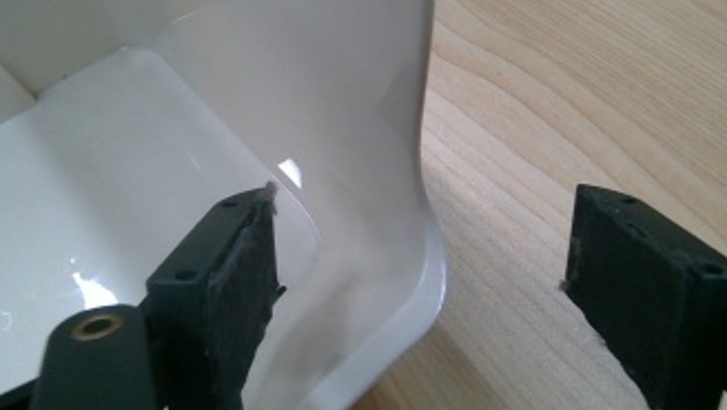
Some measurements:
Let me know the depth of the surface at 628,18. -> 7.8 inches.
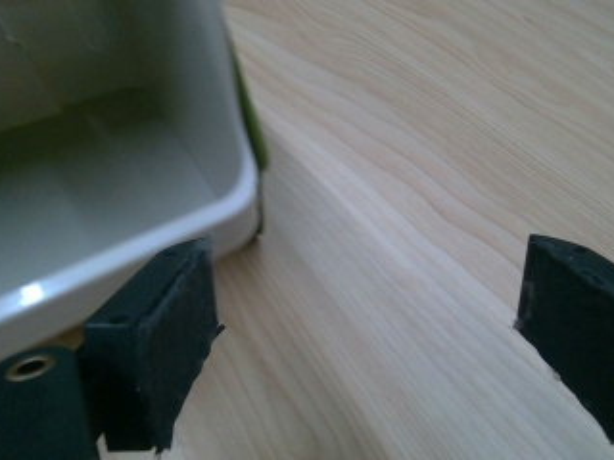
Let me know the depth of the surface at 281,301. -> 7.2 inches.
